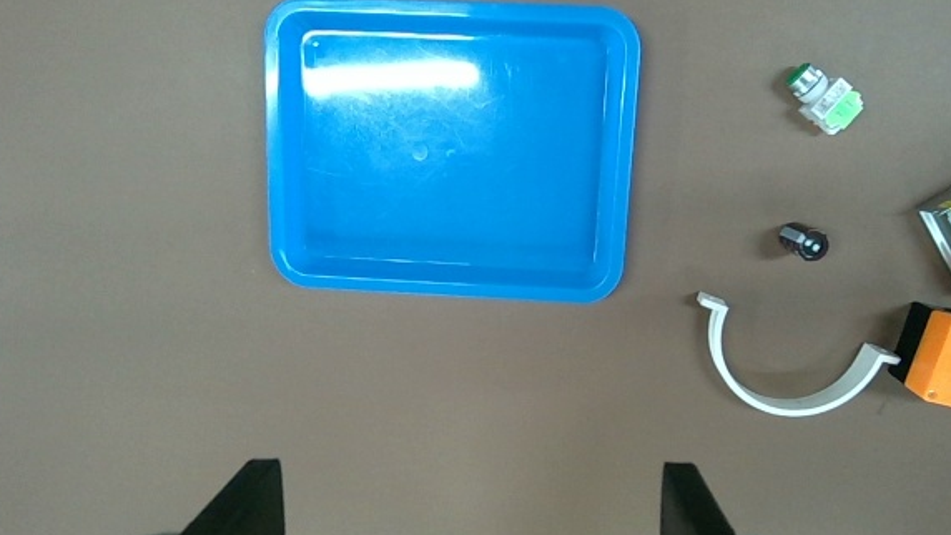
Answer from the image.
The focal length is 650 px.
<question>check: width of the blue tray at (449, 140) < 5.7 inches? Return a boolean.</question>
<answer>False</answer>
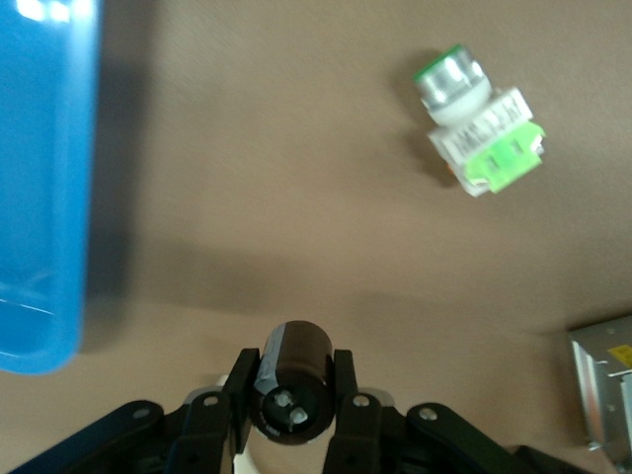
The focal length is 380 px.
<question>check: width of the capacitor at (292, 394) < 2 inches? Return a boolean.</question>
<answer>True</answer>
